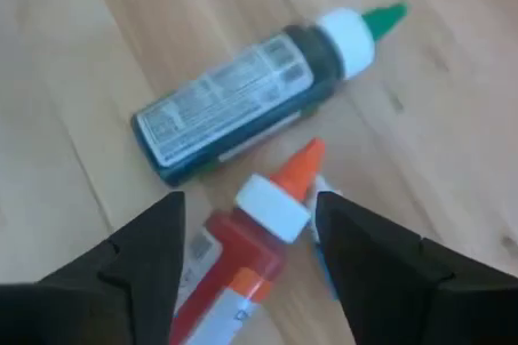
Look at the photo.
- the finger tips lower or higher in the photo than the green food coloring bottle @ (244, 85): Lower.
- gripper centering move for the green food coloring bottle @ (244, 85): Left: 0 millimetres and up: 27 millimetres.
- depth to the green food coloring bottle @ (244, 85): 136 millimetres.
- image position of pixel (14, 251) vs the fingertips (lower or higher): Lower.
